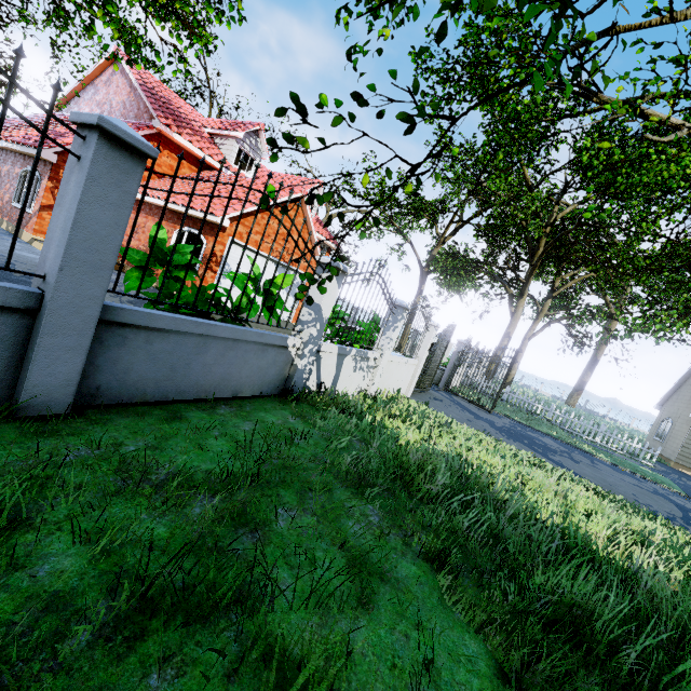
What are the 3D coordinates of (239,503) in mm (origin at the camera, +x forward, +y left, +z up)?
(2578, 794, -1180)

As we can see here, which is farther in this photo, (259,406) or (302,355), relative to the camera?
(302,355)

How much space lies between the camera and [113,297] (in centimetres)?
927

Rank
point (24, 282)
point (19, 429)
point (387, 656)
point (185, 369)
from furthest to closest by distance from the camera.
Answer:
1. point (24, 282)
2. point (185, 369)
3. point (19, 429)
4. point (387, 656)

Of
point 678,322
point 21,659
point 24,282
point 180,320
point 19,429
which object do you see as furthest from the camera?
point 678,322

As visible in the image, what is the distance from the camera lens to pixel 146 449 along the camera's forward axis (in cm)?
279

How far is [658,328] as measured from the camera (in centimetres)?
920

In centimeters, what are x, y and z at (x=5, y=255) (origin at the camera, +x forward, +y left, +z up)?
(932, 916, 243)

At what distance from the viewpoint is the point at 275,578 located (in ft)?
6.73

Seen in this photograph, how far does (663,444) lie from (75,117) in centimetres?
3073

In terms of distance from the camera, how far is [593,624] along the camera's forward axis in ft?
8.12

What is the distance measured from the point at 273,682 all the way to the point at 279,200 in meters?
14.2

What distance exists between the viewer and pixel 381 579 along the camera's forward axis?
237cm

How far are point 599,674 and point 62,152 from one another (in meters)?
18.3

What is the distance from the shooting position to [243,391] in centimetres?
479

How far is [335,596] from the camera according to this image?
208cm

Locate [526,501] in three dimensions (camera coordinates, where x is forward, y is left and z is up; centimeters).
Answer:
(450, -236, -203)

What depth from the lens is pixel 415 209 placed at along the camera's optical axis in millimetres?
28719

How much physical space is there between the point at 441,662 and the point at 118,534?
193cm

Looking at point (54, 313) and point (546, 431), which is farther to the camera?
point (546, 431)

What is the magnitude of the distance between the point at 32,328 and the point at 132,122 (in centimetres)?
1750

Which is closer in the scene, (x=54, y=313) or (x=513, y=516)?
(x=54, y=313)

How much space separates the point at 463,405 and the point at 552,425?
22.7ft
